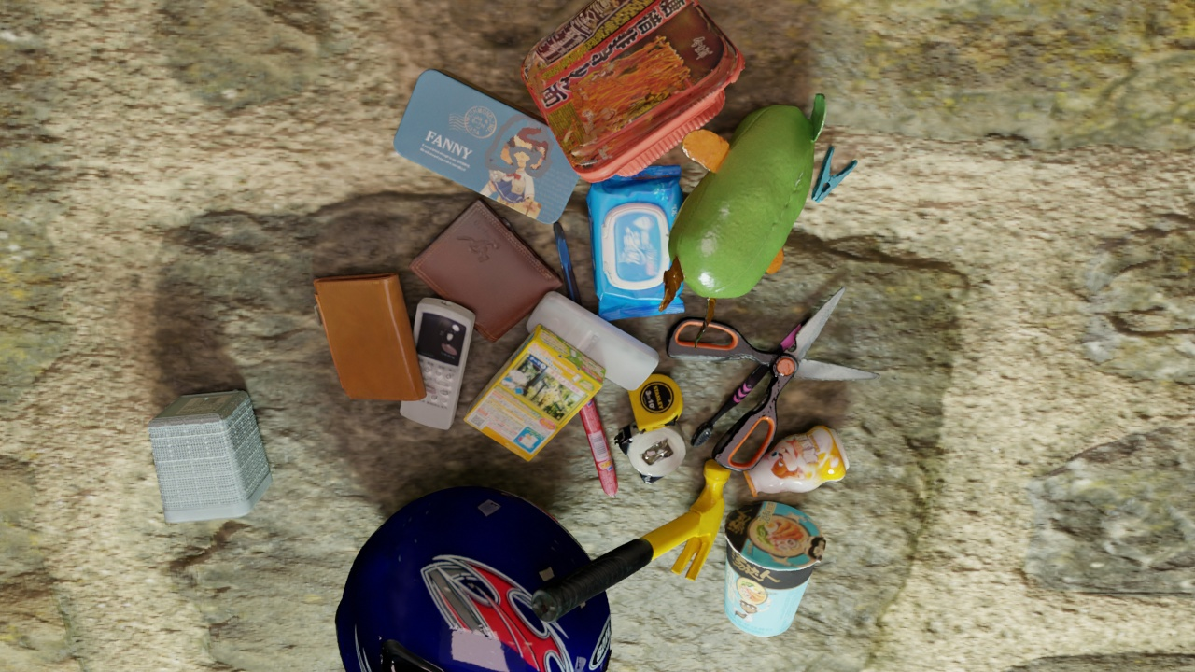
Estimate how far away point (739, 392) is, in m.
0.911
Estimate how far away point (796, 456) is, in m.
0.895
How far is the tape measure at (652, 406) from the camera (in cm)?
90.5
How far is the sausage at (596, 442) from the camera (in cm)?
93.5
